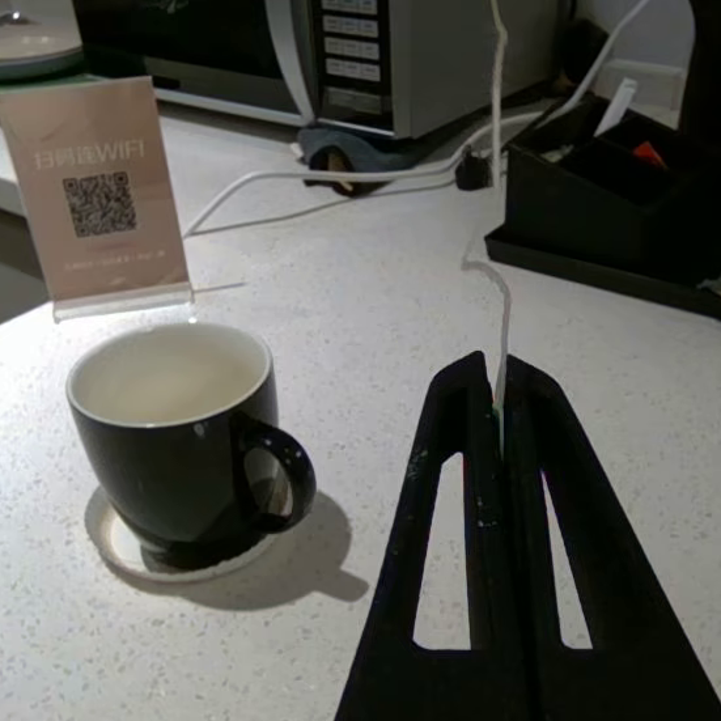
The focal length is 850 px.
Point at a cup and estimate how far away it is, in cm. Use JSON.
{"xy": [194, 456], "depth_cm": 36.4}
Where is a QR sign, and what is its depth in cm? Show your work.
Location: (96, 194)
Endpoints: (69, 209), (133, 199)
Apparent size = √((133 - 69)² + (209 - 199)²) = 65 px
True size ≈ 4.3 cm
Depth = focal length × true size / apparent size = 850 × 4.3 / 65 = 56.2 cm
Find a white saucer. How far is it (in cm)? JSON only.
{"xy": [124, 554], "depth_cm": 42.3}
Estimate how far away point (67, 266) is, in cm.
60.4
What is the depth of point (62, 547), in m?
0.43
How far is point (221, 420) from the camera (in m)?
0.36
